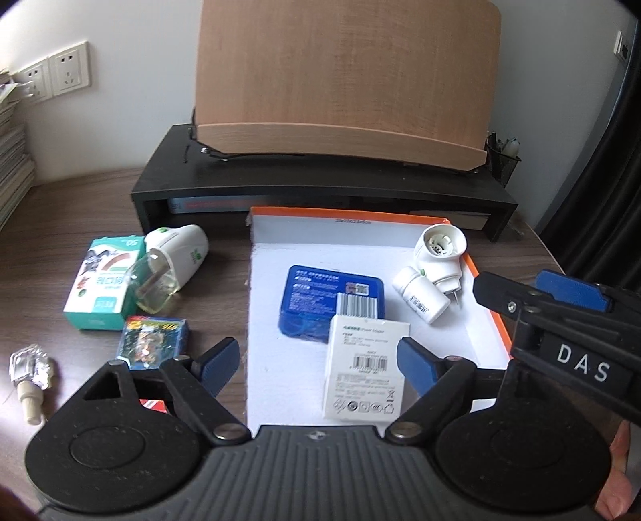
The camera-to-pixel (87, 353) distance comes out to 22 centimetres.
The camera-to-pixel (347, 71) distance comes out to 29 centimetres.
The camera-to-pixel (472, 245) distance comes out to 40 centimetres.
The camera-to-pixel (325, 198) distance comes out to 32 centimetres.
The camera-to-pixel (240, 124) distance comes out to 29 centimetres.
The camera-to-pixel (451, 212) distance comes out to 38 centimetres.
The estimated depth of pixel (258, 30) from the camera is 24 centimetres.
